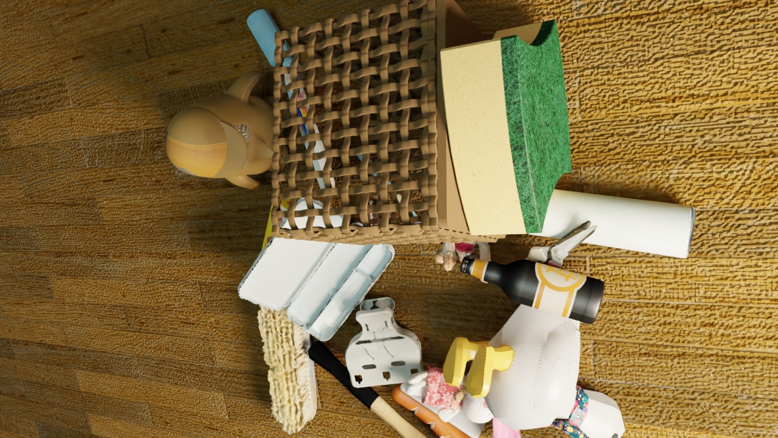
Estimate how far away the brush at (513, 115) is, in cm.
64.0
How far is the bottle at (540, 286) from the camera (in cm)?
73.8
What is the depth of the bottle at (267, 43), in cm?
88.2
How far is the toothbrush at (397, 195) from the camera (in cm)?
87.0
